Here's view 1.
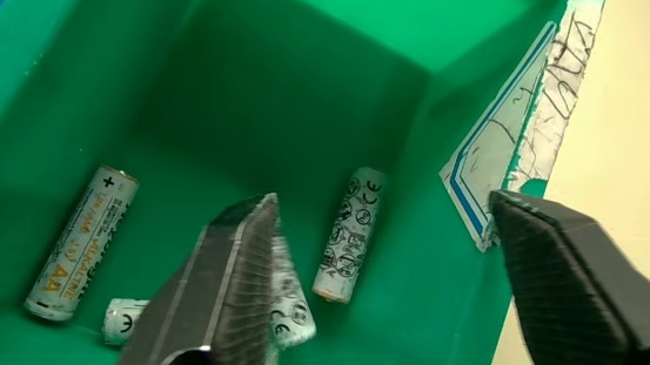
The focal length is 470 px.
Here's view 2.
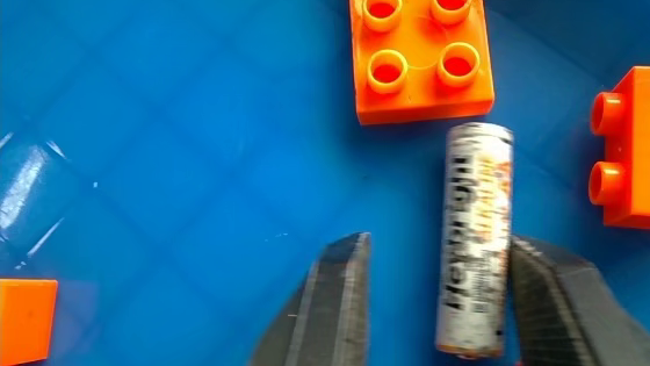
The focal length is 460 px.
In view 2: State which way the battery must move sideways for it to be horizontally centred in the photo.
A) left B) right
A
